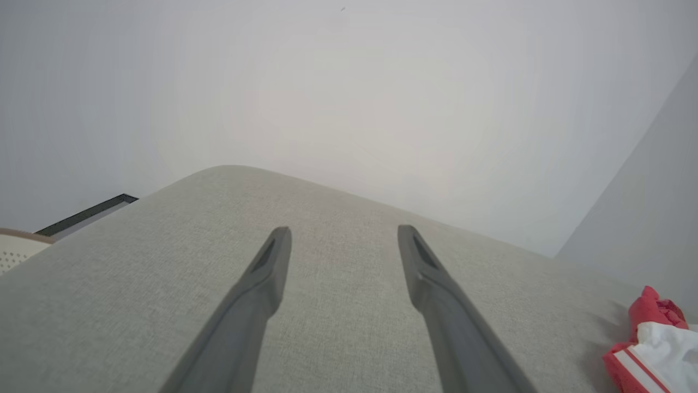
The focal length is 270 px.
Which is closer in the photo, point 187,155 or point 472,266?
point 472,266

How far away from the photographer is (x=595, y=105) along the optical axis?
0.58 m

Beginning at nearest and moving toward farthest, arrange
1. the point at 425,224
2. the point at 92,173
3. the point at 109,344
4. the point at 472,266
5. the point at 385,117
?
the point at 109,344 < the point at 472,266 < the point at 425,224 < the point at 385,117 < the point at 92,173

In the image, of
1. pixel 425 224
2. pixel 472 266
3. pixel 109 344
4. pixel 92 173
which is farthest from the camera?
pixel 92 173

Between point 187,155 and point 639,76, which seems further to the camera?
point 187,155

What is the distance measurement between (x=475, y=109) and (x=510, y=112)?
8.0 centimetres

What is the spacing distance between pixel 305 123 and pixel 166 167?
18.24 inches

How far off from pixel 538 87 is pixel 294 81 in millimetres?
566

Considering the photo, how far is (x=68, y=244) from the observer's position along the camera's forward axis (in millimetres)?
266

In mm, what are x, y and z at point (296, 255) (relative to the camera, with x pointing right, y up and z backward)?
(-60, -80, -321)

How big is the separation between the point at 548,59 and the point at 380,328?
65.5cm

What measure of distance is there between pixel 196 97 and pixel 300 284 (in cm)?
65.2

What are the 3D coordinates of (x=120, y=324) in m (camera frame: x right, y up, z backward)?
(-0.186, -0.111, -0.211)

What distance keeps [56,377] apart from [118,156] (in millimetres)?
771

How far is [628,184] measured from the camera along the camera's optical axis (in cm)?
66.4

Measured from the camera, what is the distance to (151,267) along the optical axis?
26.3cm

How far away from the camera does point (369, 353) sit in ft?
0.78

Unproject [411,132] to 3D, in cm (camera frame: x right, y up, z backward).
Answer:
(16.1, 14.1, -66.4)

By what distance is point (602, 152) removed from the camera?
618mm

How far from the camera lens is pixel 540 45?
1.809 ft

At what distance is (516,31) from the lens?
0.55 m

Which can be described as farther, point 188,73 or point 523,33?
point 188,73

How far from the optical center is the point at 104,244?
276mm
